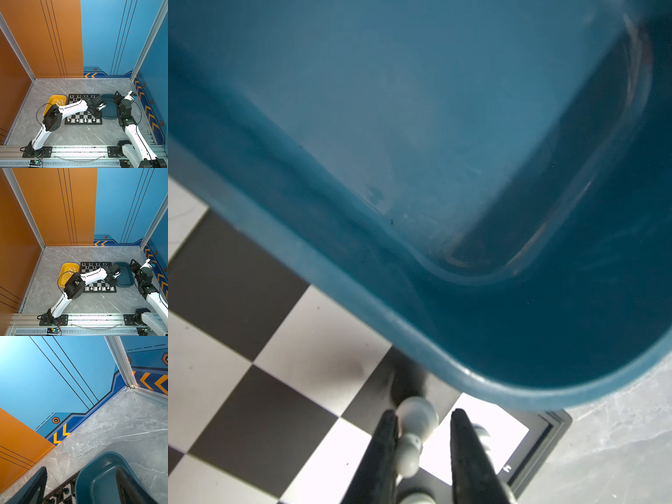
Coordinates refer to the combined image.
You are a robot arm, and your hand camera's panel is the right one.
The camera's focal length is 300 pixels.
**Question:** How far are the gripper fingertips from the glossy white pawn located at (410, 449), in cm?
**Answer:** 0.6 centimetres.

